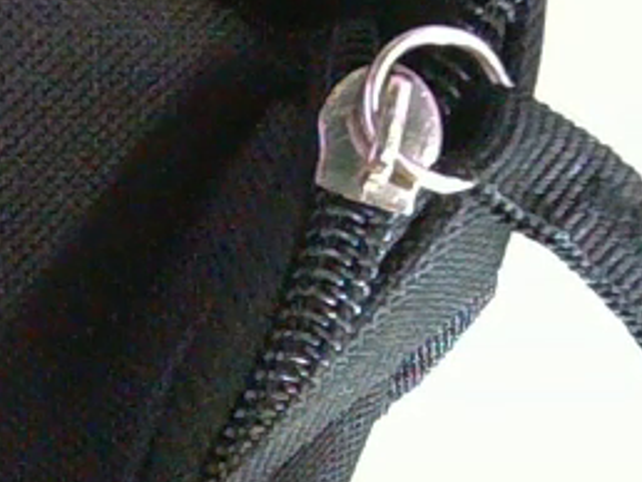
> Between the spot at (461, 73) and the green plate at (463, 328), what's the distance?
This image doesn't seem to have a green plate in it.
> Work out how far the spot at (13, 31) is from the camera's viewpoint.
Its depth is about 95 mm.
